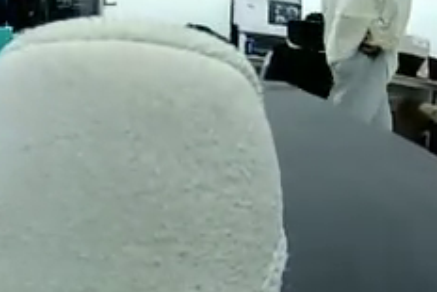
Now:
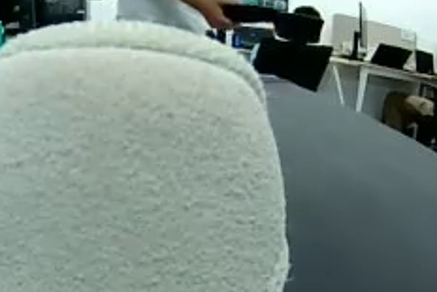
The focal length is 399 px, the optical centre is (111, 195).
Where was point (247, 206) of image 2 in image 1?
moved
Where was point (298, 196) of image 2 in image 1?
[303, 204]
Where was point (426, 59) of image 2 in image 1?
out of view
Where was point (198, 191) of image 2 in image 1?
moved
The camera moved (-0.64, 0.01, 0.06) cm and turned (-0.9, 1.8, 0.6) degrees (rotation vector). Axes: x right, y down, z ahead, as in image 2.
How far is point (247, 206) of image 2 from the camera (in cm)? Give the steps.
In image 1: it moved, so can't triangulate
Depth ≈ 5.3 cm
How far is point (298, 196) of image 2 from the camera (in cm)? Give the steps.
In image 1: (303, 204)
Lens distortion: too large to triangulate
Depth ≈ 28.6 cm
